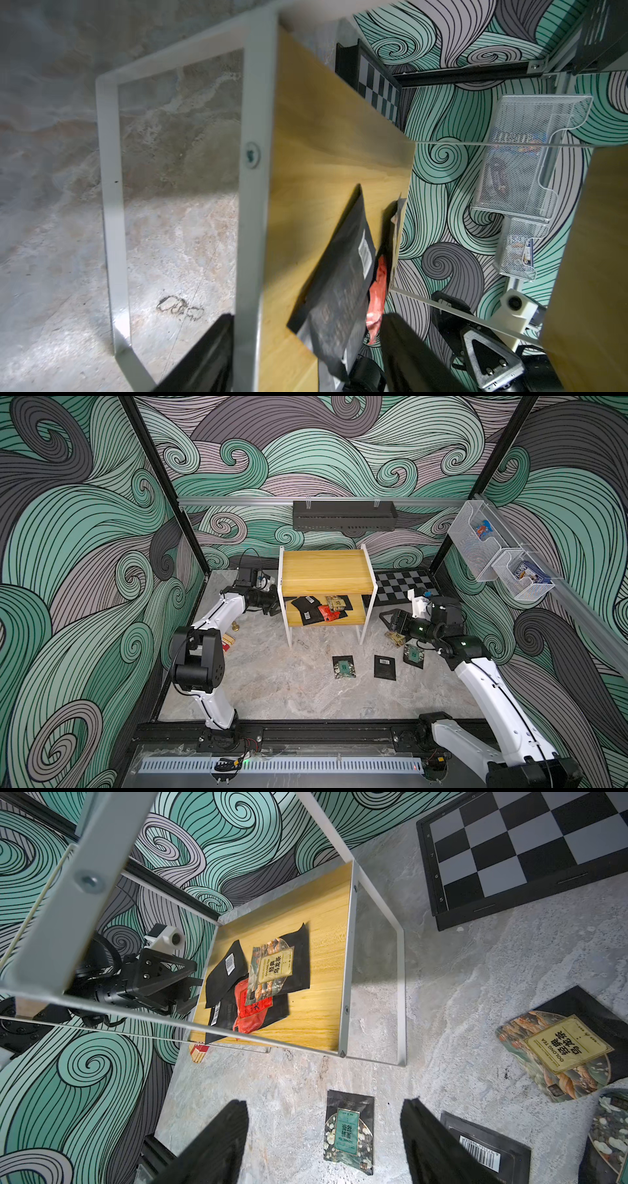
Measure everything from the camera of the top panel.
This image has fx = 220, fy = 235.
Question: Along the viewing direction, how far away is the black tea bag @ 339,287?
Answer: 11.7 cm

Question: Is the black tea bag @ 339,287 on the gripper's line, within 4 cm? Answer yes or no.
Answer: Yes

